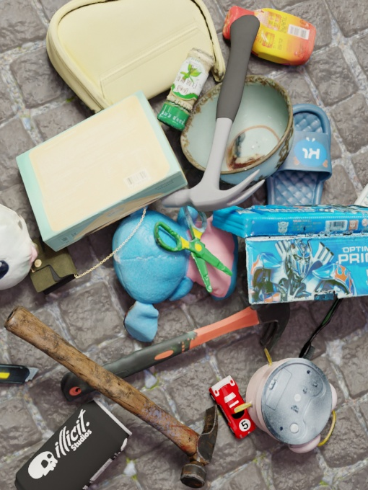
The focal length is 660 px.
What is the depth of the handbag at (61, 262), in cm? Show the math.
Opposite edges: (29, 273), (146, 215)
Physical size parallel to the image plane: about 17.0 cm
Size in pixels = sqrt((146 - 29)^2 + (273 - 215)^2) = 131 px
Depth = focal length * physical size / size in pixels = 660 * 17.0 / 131 = 85.6 cm
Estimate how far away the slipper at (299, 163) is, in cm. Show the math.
Opposite edges: (321, 108), (286, 206)
Physical size parallel to the image plane: about 15.3 cm
Size in pixels = sqrt((321 - 286)^2 + (206 - 108)^2) = 104 px
Depth = focal length * physical size / size in pixels = 660 * 15.3 / 104 = 97.1 cm
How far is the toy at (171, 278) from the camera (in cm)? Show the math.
Opposite edges: (150, 208), (150, 343)
Physical size parallel to the image plane: about 18.6 cm
Size in pixels = 343 - 208 = 135 px
Depth = focal length * physical size / size in pixels = 660 * 18.6 / 135 = 90.9 cm
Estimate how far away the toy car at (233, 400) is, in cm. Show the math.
Opposite edges: (218, 381), (248, 434)
Physical size parallel to the image plane: about 8.6 cm
Size in pixels = sqrt((248 - 218)^2 + (434 - 381)^2) = 61 px
Depth = focal length * physical size / size in pixels = 660 * 8.6 / 61 = 93.0 cm
